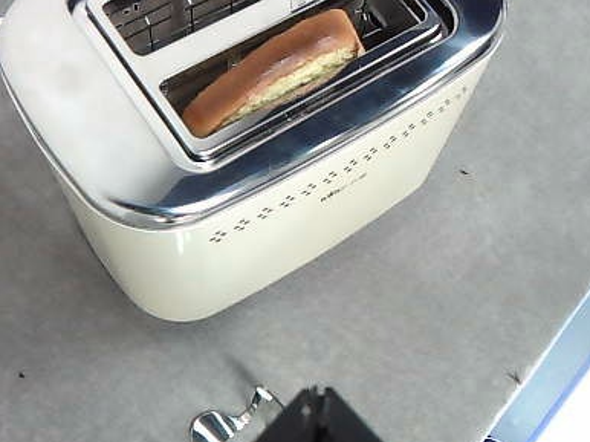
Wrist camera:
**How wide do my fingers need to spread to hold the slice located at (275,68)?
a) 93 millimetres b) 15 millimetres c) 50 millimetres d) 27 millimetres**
d

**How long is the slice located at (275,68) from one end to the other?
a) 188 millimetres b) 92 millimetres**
b

